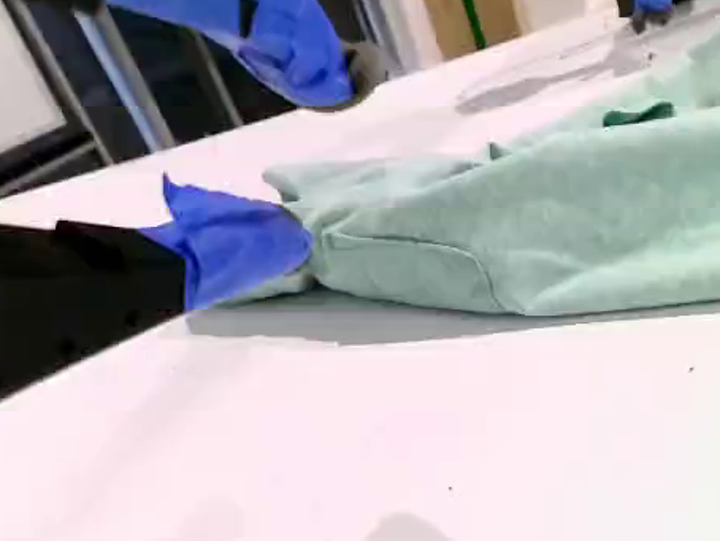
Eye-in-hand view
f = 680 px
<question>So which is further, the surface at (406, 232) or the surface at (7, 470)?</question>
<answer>The surface at (7, 470).</answer>
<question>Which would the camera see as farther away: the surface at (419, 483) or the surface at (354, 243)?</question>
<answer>The surface at (354, 243).</answer>
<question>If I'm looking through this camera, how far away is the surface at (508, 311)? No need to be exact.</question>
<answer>17 centimetres.</answer>
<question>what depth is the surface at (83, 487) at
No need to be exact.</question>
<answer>18 centimetres.</answer>
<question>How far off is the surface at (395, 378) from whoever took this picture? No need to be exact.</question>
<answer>17 centimetres.</answer>
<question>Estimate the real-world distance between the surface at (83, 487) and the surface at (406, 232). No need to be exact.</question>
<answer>11 centimetres.</answer>
